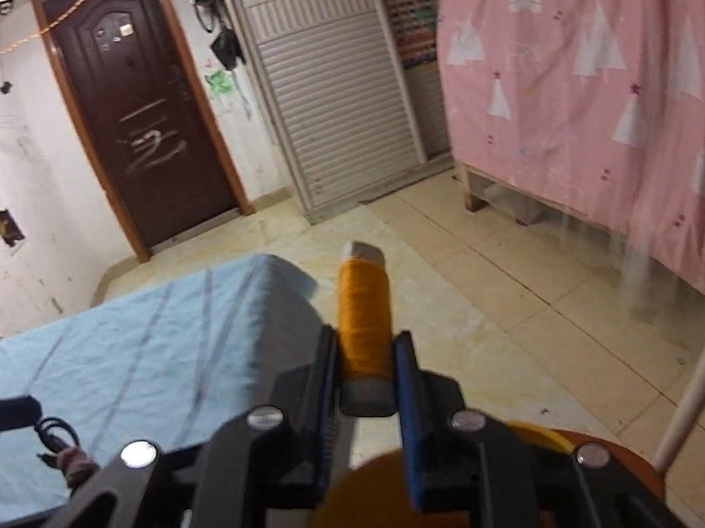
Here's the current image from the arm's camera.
The depth of the spool at pixel 365,324 is 11.5 cm.
To grasp the spool at pixel 365,324, the gripper must open about 1.6 cm.
